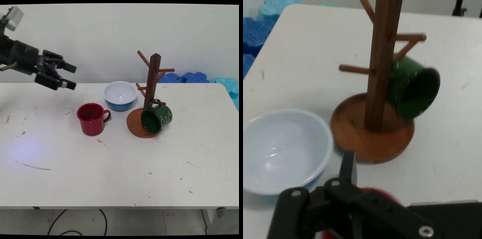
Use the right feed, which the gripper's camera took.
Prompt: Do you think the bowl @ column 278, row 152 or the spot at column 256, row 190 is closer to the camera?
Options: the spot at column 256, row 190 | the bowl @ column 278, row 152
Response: the spot at column 256, row 190

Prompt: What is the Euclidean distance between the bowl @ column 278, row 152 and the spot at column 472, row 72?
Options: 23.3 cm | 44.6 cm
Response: 44.6 cm

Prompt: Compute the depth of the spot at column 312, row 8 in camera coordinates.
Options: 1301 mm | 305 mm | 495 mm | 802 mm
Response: 802 mm

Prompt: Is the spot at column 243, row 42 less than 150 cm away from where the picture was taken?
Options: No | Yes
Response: Yes

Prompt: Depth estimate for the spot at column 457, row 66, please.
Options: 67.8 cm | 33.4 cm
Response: 67.8 cm

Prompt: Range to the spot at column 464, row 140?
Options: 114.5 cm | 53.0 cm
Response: 53.0 cm

